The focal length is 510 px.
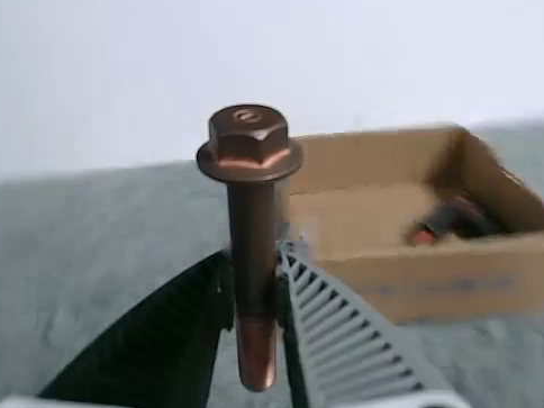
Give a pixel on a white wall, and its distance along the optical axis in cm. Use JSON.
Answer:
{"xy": [233, 28], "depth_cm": 42.5}

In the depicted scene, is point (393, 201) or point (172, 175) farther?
point (172, 175)

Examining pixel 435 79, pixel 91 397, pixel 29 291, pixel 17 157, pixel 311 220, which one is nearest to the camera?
pixel 91 397

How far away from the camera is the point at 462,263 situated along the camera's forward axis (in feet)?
0.92

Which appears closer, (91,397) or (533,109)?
(91,397)

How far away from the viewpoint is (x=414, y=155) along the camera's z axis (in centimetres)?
41.1

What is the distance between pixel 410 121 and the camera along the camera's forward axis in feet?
1.67

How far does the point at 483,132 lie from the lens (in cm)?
53.1

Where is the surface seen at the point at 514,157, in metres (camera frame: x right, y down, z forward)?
(0.229, -0.044, 0.489)

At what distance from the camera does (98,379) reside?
88 millimetres

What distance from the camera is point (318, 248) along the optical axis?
1.210 feet

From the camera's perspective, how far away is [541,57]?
505 millimetres

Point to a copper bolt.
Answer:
[254, 205]

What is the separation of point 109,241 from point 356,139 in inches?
8.21

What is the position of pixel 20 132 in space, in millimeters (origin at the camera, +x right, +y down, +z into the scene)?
(-215, -62, 427)

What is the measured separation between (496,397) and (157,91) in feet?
1.10

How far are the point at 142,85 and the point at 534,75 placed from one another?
382 millimetres

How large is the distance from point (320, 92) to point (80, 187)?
24.2cm

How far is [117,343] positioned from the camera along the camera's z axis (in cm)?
9.7
